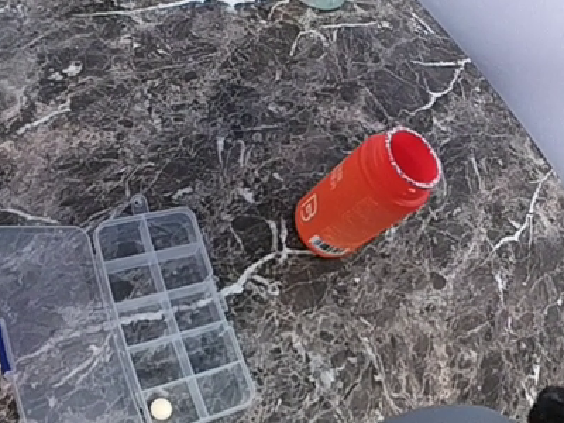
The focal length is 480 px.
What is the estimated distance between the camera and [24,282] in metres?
0.26

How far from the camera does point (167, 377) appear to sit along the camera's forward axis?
0.867 feet

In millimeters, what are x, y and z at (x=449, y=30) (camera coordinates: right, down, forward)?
(233, -264, 634)

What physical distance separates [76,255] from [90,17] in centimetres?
20.8

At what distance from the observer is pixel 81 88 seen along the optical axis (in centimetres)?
32.8

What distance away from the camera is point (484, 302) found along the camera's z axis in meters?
0.39

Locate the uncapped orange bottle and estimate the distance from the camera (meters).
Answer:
[365, 193], 0.279 meters

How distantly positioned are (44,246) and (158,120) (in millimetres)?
124

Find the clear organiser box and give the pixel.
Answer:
[116, 330]

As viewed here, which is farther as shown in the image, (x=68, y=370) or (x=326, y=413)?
(x=326, y=413)

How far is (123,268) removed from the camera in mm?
279

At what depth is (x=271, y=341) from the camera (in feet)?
0.99

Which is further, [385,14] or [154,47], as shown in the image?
[385,14]

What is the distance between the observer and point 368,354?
323 mm

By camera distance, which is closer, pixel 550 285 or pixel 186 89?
pixel 186 89

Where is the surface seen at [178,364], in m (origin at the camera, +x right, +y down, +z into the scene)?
(-0.062, 0.088, 0.271)

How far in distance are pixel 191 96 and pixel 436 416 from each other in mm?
324

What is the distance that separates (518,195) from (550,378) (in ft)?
0.65

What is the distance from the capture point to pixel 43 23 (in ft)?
1.11
